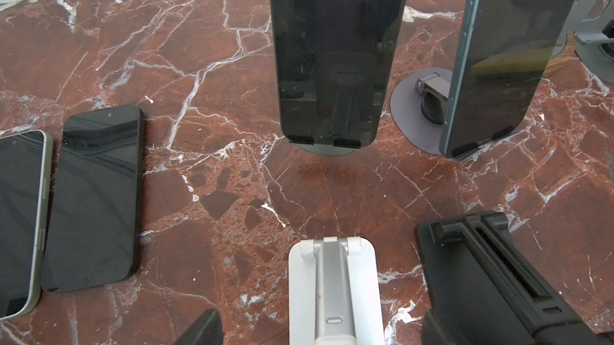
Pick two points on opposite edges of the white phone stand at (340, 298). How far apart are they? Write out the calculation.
Real size ~ 6.6 cm
Endpoints: (289, 300), (379, 297)
Size in the image = sqrt((379 - 289)**2 + (300 - 297)**2) = 90 px
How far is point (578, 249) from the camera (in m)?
0.21
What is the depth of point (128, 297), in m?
0.20
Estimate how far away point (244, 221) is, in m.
0.22
